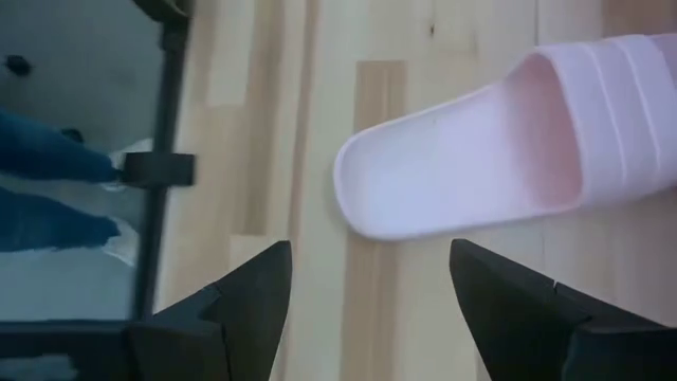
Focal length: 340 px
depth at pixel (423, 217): 22 centimeters
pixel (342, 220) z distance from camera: 25 centimeters
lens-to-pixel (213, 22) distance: 28 centimeters
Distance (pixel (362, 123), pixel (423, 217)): 9 centimeters
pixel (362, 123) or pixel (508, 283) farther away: pixel (362, 123)
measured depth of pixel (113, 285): 105 centimeters
